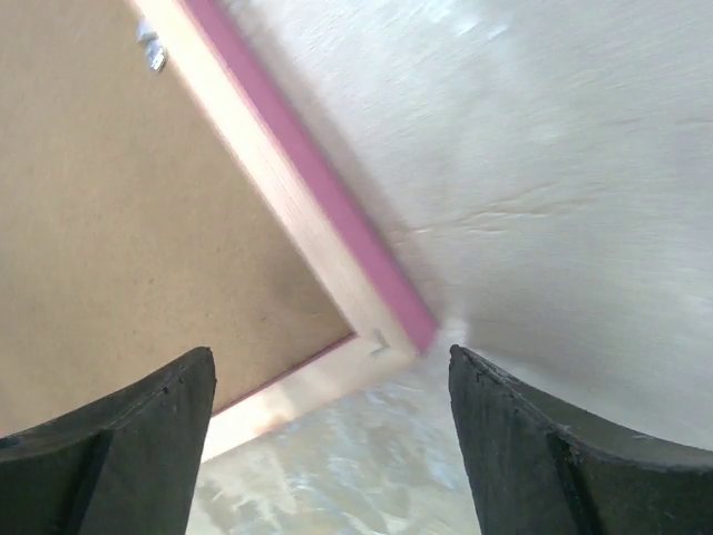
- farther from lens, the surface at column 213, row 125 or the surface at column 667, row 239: The surface at column 213, row 125
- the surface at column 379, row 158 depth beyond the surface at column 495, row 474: 4.4 centimeters
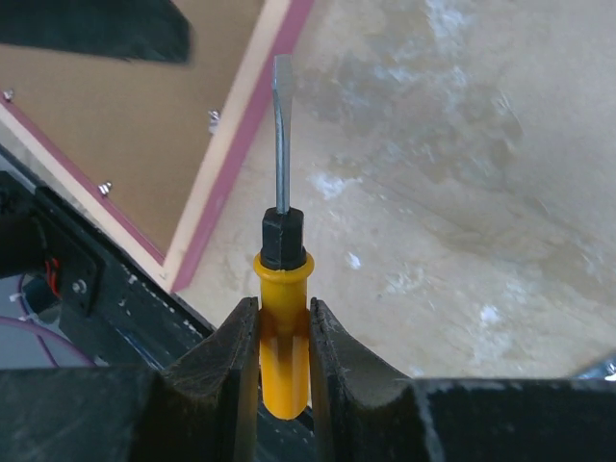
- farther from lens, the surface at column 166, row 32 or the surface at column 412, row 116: The surface at column 412, row 116
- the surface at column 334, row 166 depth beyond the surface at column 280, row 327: 10.8 centimeters
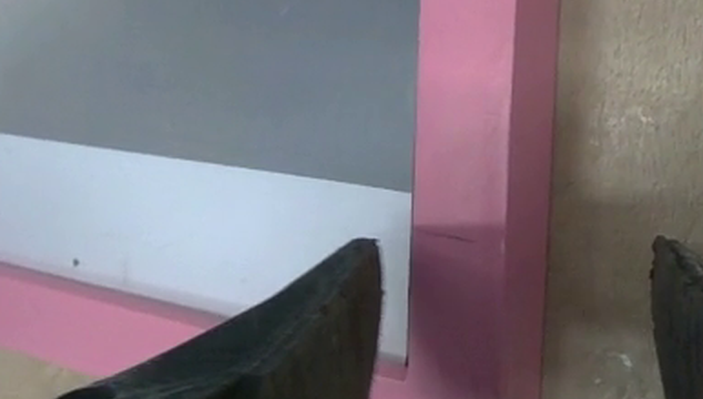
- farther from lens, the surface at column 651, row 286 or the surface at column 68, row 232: The surface at column 68, row 232
